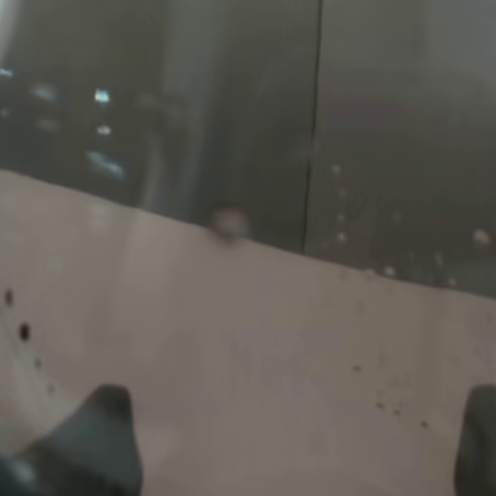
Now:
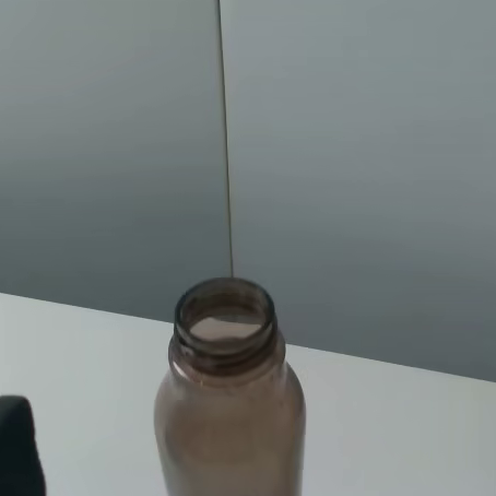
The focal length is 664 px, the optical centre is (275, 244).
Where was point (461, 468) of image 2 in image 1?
out of view
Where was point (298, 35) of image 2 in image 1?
out of view
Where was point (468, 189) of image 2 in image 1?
out of view
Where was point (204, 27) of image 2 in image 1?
out of view
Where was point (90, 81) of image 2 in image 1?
out of view
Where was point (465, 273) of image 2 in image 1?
out of view
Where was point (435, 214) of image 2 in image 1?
out of view
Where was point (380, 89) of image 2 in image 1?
out of view
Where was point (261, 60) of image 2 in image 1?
out of view
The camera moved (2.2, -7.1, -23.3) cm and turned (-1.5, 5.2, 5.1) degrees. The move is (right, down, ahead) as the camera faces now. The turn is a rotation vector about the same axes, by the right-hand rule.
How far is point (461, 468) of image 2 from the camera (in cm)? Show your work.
In image 1: out of view, so can't triangulate
Depth by eye ≈ 47.1 cm
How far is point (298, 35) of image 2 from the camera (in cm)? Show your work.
In image 1: out of view, so can't triangulate
Depth by eye ≈ 53.1 cm
